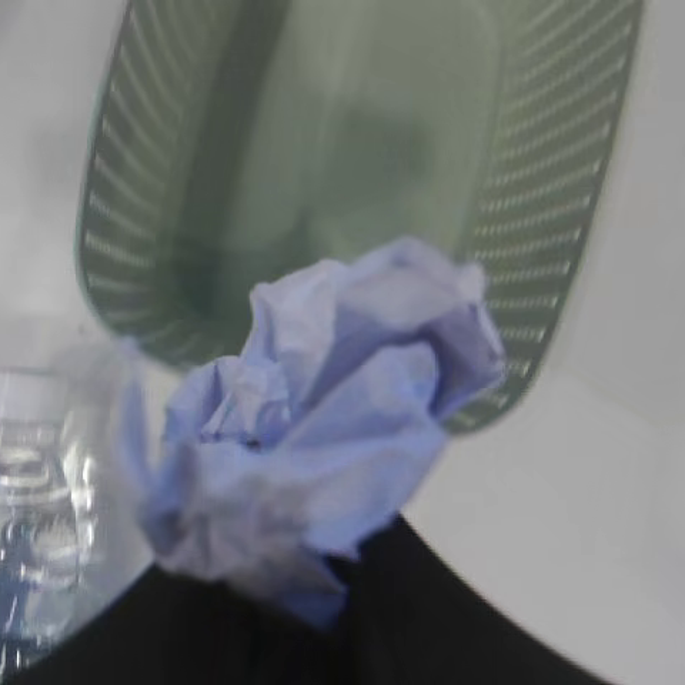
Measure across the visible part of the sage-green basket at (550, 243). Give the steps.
Actual span ~ 15.3 cm
Edges: (96, 111), (590, 226)
Apparent span = sqrt((590 - 96)**2 + (226 - 111)**2) = 507 px
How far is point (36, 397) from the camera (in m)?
0.250
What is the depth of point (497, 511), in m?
0.300
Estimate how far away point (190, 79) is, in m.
0.277
